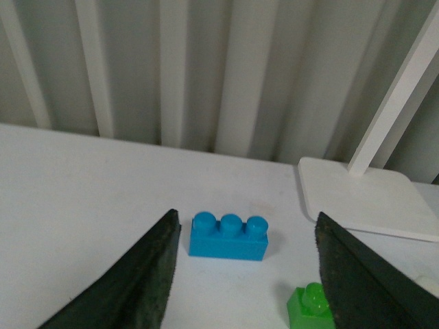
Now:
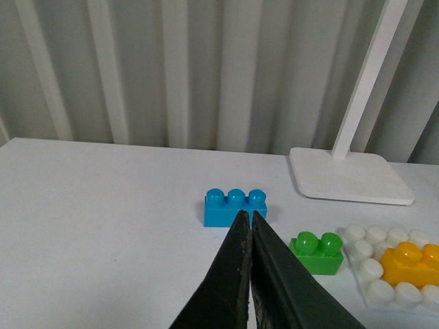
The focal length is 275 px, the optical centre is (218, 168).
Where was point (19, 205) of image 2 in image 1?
out of view
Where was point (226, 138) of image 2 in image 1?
[225, 140]
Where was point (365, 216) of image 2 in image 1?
[386, 253]
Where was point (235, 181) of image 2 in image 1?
[232, 195]
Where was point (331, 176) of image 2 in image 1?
[347, 198]
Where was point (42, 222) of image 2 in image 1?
out of view
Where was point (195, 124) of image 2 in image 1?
[192, 121]
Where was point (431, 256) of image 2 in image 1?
out of view
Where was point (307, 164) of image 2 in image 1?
[319, 179]
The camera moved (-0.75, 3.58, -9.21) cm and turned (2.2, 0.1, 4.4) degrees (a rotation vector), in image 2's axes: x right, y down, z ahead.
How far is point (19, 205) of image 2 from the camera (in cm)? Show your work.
Match in image 1: out of view, so can't triangulate
Depth by eye ≈ 46.0 cm
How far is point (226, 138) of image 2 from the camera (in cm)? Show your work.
Match in image 1: (225, 140)
Lens distortion: small
Without the rotation = (225, 140) rotated by (-2.2, -0.1, -4.4) degrees = (223, 150)
Disparity in y = 150 - 138 = 12 px
Pixels from centre = 150 - 168 = -18 px
Depth = (focal length * move down - pixels from centre * move ahead) / disparity = (275 * 3.58 - (-18) * (-9.21)) / 12 = (984.5 - 165.78) / 12 = 818.72 / 12 = 68.2 cm
